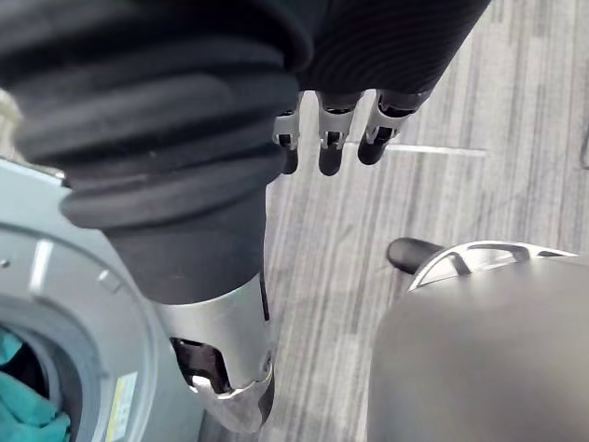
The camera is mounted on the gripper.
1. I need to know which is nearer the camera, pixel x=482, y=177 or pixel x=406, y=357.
Pixel x=406, y=357 is nearer the lens.
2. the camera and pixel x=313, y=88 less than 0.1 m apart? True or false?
True.
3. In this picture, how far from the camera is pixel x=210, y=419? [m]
Looks like 0.558 m.
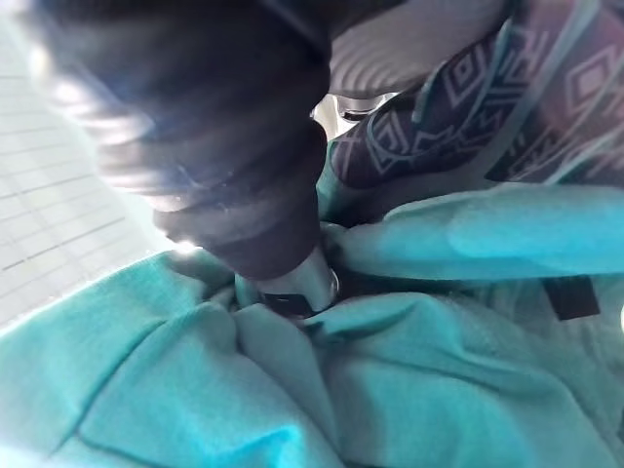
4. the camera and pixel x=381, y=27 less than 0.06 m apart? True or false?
False.
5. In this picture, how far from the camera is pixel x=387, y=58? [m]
Looks like 0.082 m.
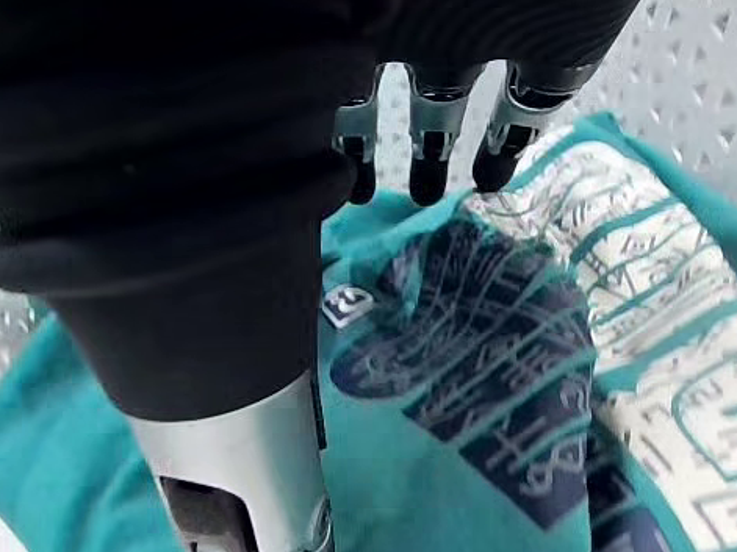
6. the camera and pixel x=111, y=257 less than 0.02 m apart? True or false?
False.
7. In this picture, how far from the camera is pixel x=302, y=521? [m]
Looks like 0.070 m.
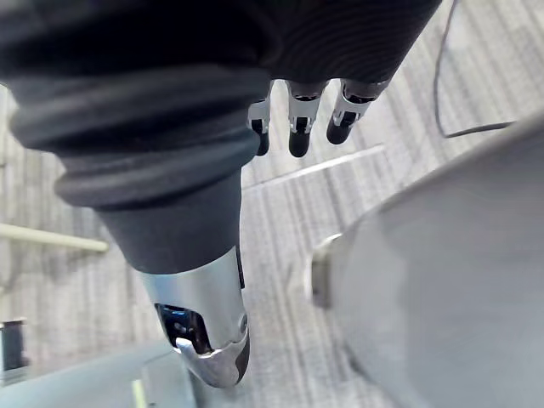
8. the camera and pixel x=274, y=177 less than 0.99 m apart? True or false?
True.
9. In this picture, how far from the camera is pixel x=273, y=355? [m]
Looks like 0.476 m.
